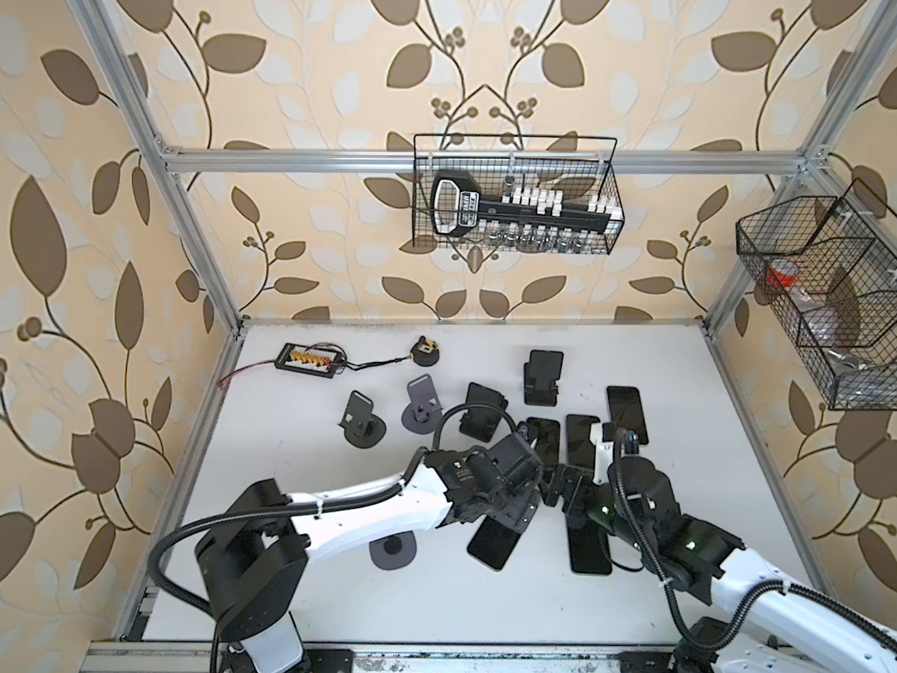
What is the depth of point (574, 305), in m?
1.231
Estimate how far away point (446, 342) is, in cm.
120.5
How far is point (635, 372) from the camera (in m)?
1.132
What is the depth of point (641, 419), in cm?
104.2
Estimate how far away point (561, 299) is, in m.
1.216
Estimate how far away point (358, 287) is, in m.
1.193
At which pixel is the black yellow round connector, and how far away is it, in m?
(422, 346), 1.144 m
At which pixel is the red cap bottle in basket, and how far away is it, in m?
(783, 271), 0.895 m
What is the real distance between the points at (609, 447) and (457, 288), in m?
0.497
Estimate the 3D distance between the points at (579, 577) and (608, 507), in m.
0.243
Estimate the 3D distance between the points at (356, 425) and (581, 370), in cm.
52.1
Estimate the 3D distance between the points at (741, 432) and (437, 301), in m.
0.720
